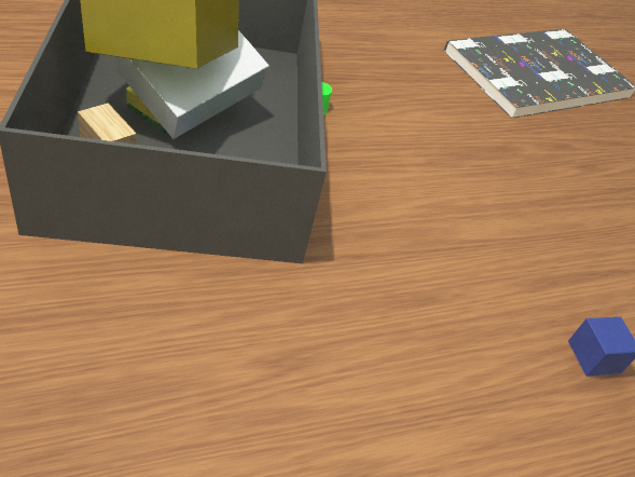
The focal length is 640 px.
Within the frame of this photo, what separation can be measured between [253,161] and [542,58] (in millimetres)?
630

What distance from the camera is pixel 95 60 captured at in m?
0.78

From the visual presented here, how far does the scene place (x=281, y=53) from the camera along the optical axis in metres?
0.87

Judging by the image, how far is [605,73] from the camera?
980 mm

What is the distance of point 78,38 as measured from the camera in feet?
2.30

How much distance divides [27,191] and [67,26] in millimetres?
202

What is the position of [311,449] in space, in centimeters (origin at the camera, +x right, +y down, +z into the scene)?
(-0.5, 16.3, 50.1)

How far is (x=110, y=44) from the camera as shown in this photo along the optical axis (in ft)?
2.01

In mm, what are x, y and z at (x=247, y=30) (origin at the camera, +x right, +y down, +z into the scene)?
(-93, -276, 854)

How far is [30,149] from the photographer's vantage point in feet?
1.70

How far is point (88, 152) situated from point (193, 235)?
4.79 inches

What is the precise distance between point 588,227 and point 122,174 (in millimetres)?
525

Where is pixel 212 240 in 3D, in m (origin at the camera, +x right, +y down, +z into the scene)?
(-0.097, 0.001, 0.600)

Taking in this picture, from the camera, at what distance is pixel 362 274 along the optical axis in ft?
2.08

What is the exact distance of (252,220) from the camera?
0.58m

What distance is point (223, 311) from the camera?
1.881ft

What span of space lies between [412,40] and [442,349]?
1.832 feet
